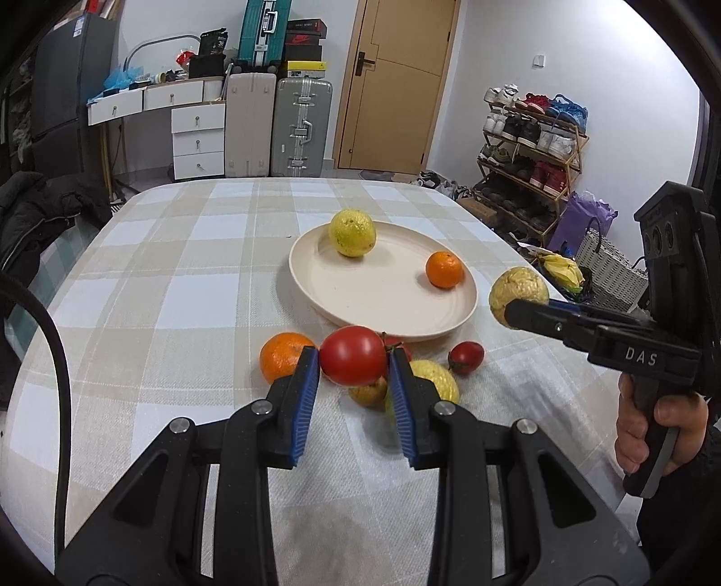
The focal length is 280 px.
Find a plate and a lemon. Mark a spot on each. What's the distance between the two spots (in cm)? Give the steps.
Plate: at (384, 290), depth ≈ 33.2 cm
Lemon: at (351, 231), depth ≈ 33.6 cm
Offset in the image plane ≈ 8.2 cm
Depth offset = 33.6 - 33.2 = 0.4 cm
Total distance = √(offset in the image plane² + depth offset²) = √(8.2² + 0.4²) = 8.2 cm
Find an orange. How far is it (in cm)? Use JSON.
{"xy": [281, 350], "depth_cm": 19.4}
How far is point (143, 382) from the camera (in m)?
0.18
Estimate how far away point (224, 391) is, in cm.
19.6
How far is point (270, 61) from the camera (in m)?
1.28
